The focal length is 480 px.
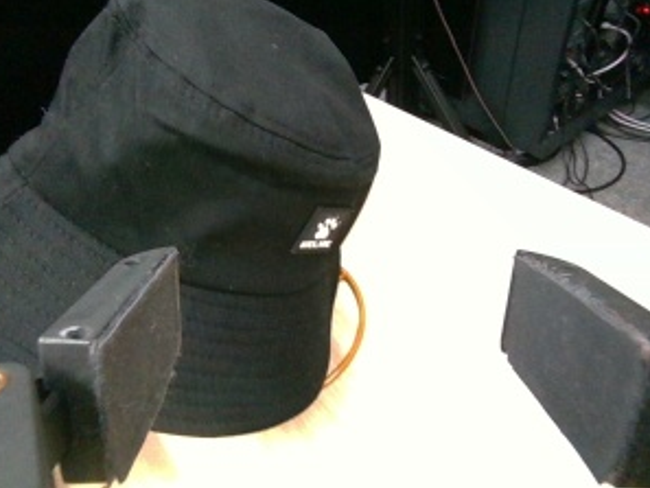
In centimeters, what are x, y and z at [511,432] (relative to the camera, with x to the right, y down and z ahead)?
(11.8, 12.0, 31.1)

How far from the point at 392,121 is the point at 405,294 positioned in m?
0.259

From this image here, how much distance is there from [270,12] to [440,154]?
1.038 feet

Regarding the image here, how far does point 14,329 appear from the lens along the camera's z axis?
18.8 centimetres

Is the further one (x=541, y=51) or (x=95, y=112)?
(x=541, y=51)

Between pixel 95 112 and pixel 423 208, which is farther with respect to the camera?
pixel 423 208

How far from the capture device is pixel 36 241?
7.81 inches

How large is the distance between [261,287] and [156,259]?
0.154 metres

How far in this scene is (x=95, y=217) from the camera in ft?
0.660

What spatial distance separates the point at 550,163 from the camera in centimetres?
145.5

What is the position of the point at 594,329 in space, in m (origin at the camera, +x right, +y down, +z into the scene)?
(0.041, 0.013, 0.076)

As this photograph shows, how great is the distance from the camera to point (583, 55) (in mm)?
1339

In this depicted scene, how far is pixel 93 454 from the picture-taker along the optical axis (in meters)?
0.066

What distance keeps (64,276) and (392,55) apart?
4.473 feet

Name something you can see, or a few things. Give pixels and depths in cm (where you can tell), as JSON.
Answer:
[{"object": "small white label", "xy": [320, 233], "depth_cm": 24.6}, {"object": "orange ring", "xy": [360, 331]}, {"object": "hat", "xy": [204, 165], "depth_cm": 19.0}]

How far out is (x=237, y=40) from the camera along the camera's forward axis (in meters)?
0.207

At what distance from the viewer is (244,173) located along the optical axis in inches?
7.74

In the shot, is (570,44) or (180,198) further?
(570,44)
